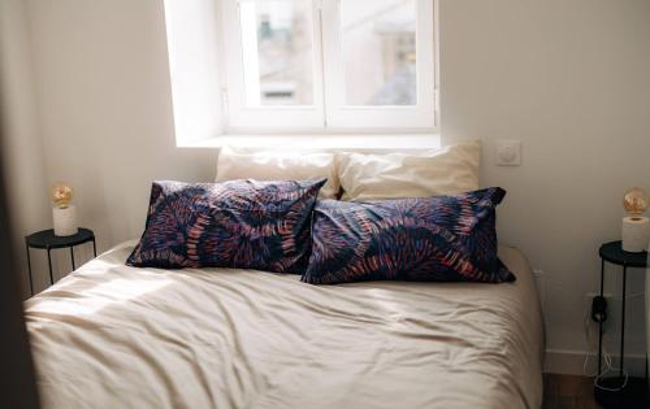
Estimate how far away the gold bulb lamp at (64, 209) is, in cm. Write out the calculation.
Opposite edges: (62, 183), (66, 236)
True size ≈ 21.8 cm
Apparent size = √((66 − 62)² + (236 − 183)²) = 53 px
Focal length ≈ 780 px
Depth = focal length × true size / apparent size = 780 × 21.8 / 53 = 320.8 cm
